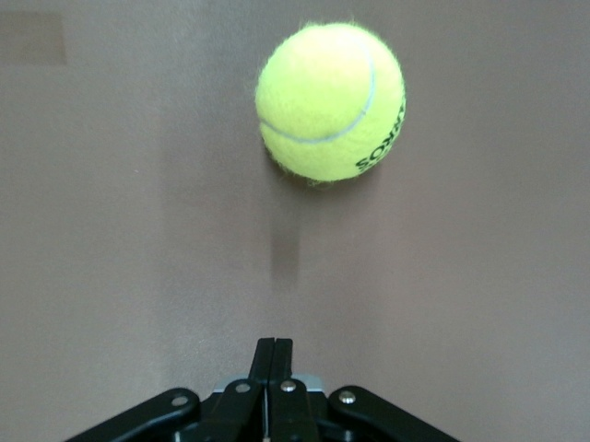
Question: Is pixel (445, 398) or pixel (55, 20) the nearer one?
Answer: pixel (55, 20)

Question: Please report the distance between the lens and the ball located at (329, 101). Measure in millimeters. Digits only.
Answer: 140

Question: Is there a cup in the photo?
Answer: No, there isn't.

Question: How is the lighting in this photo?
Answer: Fairly even, with soft shadows

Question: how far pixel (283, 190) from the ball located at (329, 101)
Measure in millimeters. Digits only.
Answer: 66

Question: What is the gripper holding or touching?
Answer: The gripper is closed and isn't holding anything.

